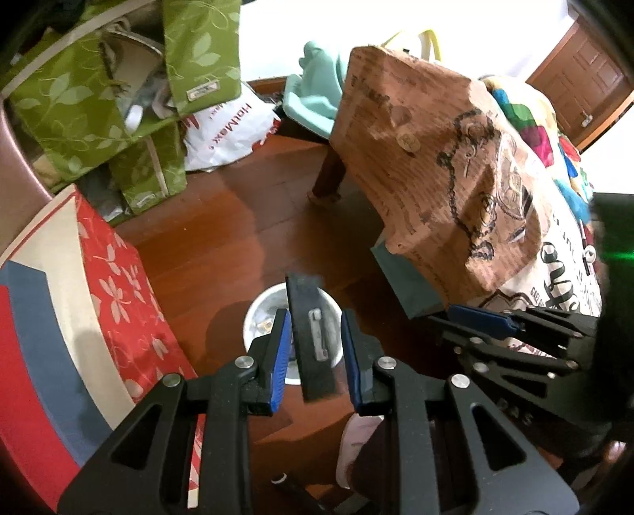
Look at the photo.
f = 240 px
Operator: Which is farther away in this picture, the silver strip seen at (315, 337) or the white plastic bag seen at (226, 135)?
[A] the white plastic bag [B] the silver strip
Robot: [A] the white plastic bag
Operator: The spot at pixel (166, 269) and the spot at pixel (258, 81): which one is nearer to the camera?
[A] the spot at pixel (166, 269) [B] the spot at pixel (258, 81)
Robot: [A] the spot at pixel (166, 269)
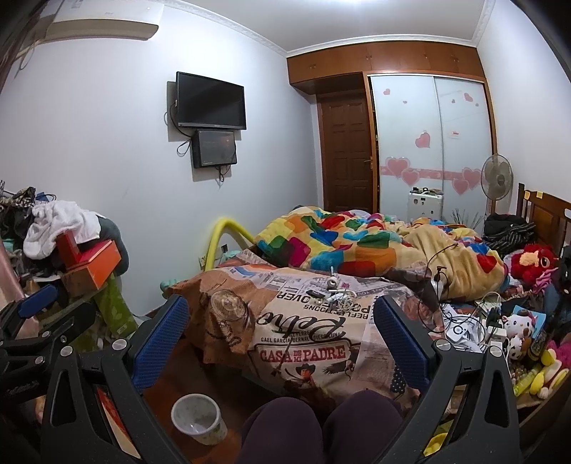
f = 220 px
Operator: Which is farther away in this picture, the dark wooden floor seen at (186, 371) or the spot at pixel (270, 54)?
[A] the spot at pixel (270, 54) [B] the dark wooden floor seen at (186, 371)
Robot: [A] the spot at pixel (270, 54)
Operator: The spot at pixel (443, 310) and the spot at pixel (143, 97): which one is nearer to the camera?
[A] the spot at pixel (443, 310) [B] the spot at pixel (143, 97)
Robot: [A] the spot at pixel (443, 310)
